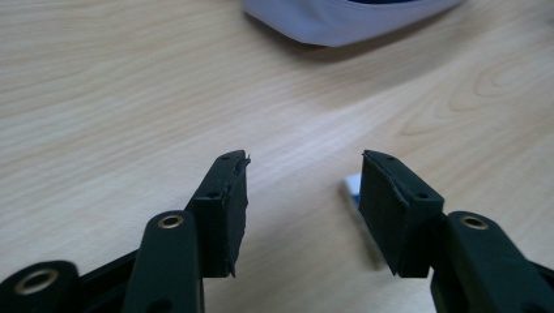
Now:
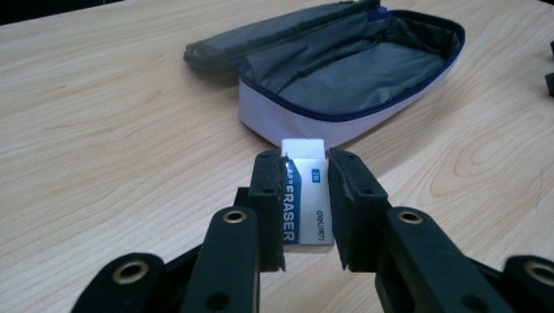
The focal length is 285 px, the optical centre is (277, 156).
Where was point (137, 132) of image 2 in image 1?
[120, 12]
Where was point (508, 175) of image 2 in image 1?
[530, 99]
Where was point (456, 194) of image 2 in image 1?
[475, 111]
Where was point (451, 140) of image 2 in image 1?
[472, 61]
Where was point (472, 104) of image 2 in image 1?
[496, 31]
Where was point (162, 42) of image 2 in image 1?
out of view
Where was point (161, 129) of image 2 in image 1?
[149, 13]
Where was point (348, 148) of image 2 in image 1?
[362, 55]
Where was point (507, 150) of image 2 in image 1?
[530, 77]
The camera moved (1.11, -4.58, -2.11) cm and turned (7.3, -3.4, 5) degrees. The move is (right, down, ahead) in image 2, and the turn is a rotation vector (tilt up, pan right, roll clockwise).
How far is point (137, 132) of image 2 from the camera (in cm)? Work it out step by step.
Match in image 1: (120, 12)
Lens distortion: small
Without the rotation = (120, 12) rotated by (-7.3, 3.4, -5) degrees = (139, 71)
Shift in y = 71 - 132 = -61 px
Pixels from centre = 71 - 156 = -85 px
Depth = (focal length × move down - pixels from centre × move ahead) / shift = (285 × (-4.58) - (-85) × (-2.11)) / (-61) = (-1305.3 - 179.35) / (-61) = -1484.65 / (-61) = 24.3 cm
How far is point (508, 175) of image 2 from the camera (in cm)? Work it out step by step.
Match in image 1: (530, 99)
Lens distortion: small
Without the rotation = (530, 99) rotated by (-7.3, 3.4, -5) degrees = (551, 111)
Shift in y = 111 - 175 = -64 px
Pixels from centre = 111 - 156 = -45 px
Depth = (focal length × move down - pixels from centre × move ahead) / shift = (285 × (-4.58) - (-45) × (-2.11)) / (-64) = (-1305.3 - 94.95) / (-64) = -1400.25 / (-64) = 21.9 cm
